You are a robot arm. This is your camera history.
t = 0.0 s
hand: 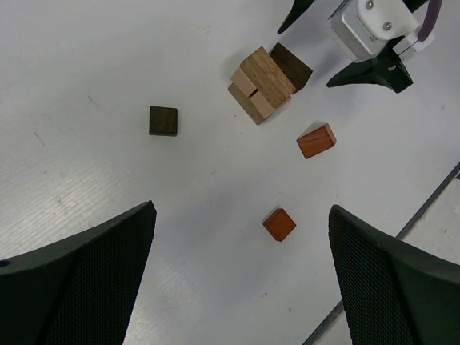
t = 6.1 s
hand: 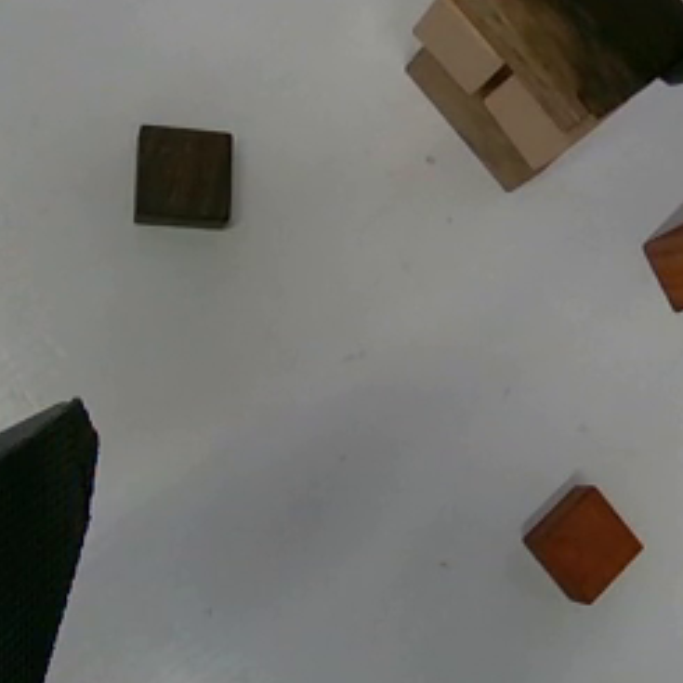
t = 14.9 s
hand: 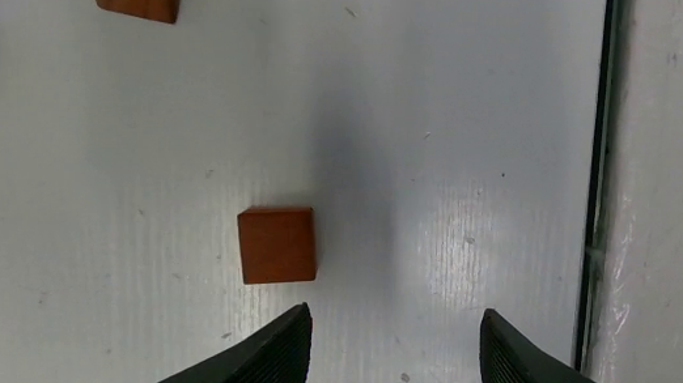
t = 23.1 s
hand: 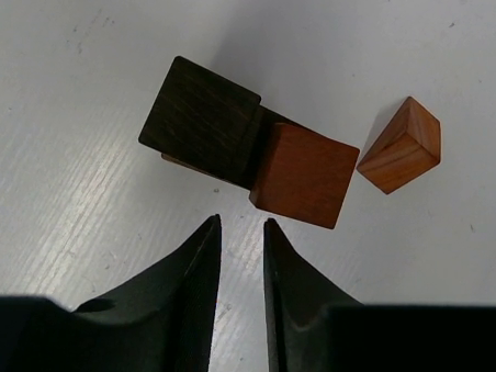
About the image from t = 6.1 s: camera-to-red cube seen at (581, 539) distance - 377 millimeters.
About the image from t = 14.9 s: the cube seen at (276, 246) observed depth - 210 millimeters.
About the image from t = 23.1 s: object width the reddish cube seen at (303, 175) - 31 millimeters.
